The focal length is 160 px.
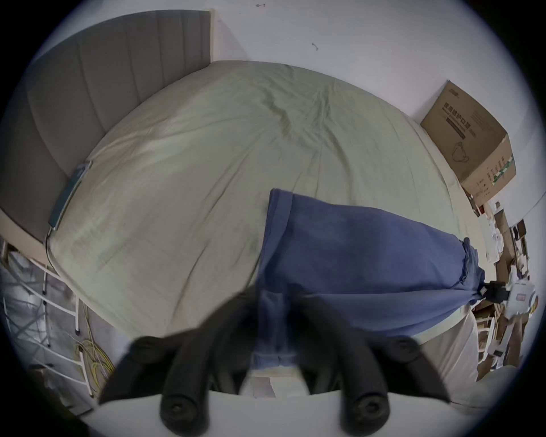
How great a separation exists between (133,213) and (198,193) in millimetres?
94

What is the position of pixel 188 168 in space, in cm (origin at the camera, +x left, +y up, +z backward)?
(11.8, 7.1, -20.1)

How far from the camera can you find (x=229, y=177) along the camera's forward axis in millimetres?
202

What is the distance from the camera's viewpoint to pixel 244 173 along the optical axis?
0.208 meters

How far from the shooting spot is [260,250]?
163 mm

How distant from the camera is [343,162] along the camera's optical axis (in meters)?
0.255

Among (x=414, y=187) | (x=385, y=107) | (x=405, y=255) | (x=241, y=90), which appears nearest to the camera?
(x=405, y=255)

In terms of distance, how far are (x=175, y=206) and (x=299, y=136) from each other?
0.236 m

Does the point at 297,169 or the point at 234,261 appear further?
the point at 297,169

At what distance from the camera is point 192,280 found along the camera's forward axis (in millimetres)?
137

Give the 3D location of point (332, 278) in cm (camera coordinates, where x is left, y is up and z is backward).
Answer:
(-6.3, -6.3, -15.7)

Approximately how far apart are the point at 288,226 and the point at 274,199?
1.49 inches

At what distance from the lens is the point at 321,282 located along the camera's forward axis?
6.09 inches

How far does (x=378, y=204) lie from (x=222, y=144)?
26.7 cm

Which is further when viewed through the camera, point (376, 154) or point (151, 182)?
point (376, 154)

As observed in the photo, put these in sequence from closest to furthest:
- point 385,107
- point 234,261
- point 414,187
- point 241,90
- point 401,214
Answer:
point 234,261
point 401,214
point 414,187
point 241,90
point 385,107

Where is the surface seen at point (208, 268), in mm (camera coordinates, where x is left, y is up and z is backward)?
(63, -48, -145)

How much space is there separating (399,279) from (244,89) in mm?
544

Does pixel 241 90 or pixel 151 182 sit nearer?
pixel 151 182

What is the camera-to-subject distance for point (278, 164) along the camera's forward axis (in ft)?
0.737

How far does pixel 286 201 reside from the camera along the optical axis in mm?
193

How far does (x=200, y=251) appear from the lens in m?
0.152

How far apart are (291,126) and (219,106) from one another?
0.168m
